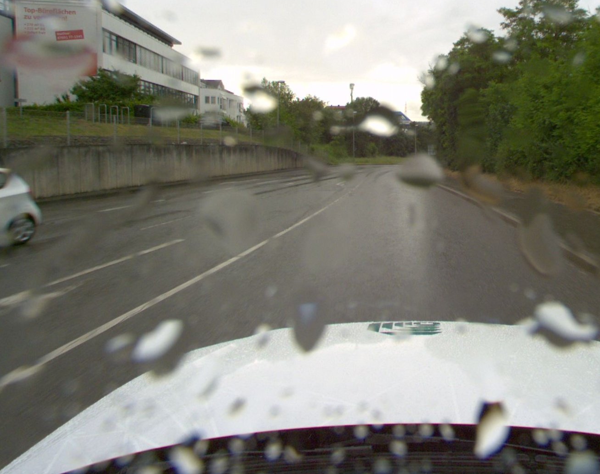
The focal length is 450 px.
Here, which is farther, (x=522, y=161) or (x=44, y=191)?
(x=522, y=161)

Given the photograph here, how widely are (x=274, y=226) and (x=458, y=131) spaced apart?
75.5ft

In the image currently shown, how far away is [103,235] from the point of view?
33.6ft

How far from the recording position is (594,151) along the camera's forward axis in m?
10.9

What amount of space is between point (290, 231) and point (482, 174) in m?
17.6

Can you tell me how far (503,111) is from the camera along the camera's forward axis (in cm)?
2102

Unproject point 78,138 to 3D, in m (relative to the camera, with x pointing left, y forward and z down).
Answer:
(8.34, 19.21, -3.92)

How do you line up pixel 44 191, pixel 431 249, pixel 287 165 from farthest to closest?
pixel 287 165, pixel 44 191, pixel 431 249

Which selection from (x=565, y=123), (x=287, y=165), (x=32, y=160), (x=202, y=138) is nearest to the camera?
(x=565, y=123)

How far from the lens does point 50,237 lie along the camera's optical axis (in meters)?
10.3

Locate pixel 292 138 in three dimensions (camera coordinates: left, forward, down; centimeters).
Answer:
(61, 4437, -957)

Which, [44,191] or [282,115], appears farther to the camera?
[282,115]

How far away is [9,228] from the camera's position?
9.46 m

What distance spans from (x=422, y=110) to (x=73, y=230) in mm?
36577

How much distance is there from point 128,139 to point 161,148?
2.30 meters

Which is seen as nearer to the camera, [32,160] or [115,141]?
[32,160]

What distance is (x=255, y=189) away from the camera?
21249mm

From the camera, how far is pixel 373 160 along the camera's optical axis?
73908mm

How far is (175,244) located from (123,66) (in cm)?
4001

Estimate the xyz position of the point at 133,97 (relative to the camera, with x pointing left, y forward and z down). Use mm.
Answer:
(12449, 36437, -10720)

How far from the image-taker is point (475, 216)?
34.6 feet

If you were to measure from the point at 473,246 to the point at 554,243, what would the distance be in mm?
1277

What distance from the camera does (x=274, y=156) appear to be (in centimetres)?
3971
